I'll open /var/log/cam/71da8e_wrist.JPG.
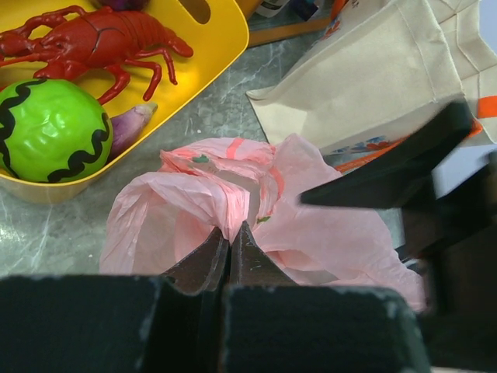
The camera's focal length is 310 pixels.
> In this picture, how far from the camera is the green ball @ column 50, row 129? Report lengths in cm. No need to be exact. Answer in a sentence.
It's about 20 cm away.
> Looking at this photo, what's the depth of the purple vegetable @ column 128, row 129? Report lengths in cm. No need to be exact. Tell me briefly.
33 cm.
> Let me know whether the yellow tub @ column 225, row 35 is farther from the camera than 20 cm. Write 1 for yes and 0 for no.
1
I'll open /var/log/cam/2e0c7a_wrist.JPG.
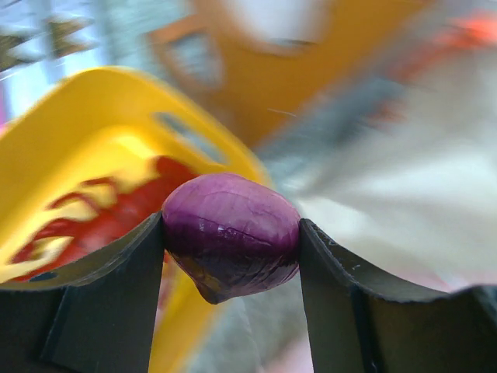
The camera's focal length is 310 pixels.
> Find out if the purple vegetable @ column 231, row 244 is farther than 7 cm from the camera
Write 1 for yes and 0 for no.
1
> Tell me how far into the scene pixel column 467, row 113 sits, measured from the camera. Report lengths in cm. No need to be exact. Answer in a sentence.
The depth is 23 cm.
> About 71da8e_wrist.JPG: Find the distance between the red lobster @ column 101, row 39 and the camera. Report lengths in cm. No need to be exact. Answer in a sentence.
I'd estimate 30 cm.
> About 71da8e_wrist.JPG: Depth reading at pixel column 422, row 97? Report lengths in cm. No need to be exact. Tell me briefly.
Close to 35 cm.
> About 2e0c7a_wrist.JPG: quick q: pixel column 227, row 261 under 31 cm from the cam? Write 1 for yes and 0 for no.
1
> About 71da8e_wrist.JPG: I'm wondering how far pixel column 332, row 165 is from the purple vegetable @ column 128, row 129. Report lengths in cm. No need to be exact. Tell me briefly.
Straight line: 36 cm.
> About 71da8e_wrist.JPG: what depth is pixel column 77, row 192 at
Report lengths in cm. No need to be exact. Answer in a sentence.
I'd estimate 29 cm.
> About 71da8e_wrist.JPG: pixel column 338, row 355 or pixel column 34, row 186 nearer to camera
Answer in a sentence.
Pixel column 338, row 355 is closer.
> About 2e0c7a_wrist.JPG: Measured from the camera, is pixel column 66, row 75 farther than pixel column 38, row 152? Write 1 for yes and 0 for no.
1
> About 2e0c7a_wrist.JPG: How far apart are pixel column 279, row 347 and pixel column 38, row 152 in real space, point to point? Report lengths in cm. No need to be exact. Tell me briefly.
~34 cm
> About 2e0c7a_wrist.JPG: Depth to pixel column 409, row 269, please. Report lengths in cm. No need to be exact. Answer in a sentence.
The camera is 33 cm from pixel column 409, row 269.
